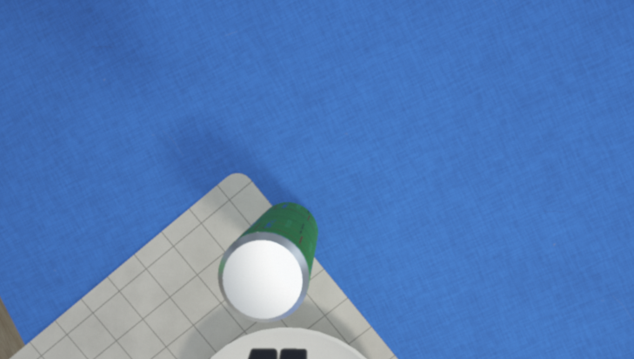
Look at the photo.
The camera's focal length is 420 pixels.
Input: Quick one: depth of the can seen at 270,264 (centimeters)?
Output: 23.5 cm
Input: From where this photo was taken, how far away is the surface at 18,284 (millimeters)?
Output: 387 mm
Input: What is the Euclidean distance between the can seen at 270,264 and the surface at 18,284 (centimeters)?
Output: 30.0 cm
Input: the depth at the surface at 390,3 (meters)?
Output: 0.352 m
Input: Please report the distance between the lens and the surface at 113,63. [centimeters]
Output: 36.6 cm
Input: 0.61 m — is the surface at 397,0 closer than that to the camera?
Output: yep
